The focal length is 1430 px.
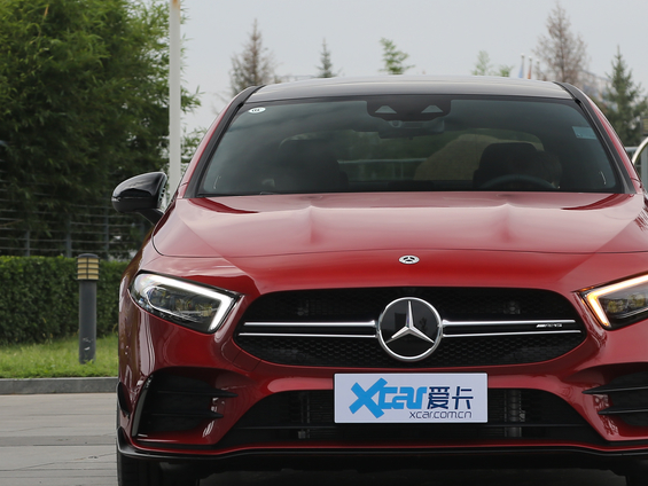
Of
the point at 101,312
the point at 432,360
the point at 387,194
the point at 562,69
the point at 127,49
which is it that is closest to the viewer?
the point at 432,360

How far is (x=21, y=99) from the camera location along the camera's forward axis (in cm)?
2334

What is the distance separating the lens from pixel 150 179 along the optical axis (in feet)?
19.5

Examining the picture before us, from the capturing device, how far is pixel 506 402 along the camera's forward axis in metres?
4.58

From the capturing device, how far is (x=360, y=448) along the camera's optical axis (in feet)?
15.2

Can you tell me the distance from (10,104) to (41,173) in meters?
1.38

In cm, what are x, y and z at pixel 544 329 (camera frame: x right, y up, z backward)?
(71, -28, -457)

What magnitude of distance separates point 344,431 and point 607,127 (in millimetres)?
2072

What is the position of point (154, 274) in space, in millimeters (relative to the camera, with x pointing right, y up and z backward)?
(-571, -107, -4855)

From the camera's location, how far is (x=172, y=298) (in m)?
4.76

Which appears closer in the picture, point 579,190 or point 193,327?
point 193,327

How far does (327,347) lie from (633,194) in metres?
1.55

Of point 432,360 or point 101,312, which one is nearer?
point 432,360

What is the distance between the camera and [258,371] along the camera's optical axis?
461 centimetres

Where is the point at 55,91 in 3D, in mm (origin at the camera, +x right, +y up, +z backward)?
(-4381, 2482, -23695)

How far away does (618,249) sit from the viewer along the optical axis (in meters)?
4.75

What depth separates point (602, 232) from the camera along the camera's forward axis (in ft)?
15.9

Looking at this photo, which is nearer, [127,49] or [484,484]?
[484,484]

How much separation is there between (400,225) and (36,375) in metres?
8.69

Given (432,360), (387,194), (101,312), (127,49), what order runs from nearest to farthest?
(432,360) < (387,194) < (101,312) < (127,49)

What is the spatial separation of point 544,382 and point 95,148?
20375 mm

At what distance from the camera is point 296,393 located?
4.62 metres

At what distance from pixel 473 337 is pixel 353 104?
1.78 metres
